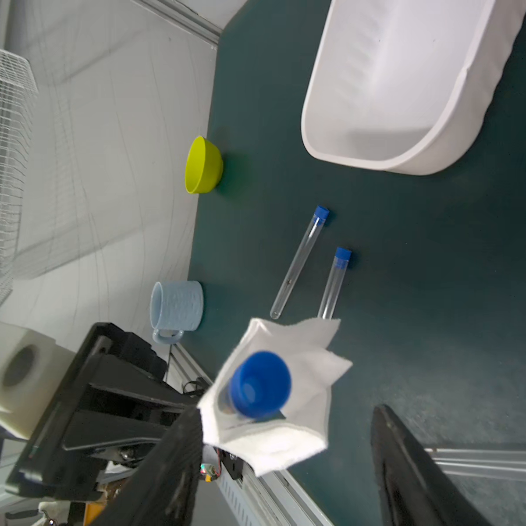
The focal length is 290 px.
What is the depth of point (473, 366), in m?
0.215
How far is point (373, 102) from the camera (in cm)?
31.2
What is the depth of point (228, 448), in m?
0.124
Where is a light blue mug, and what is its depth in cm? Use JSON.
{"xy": [177, 296], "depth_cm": 59.4}
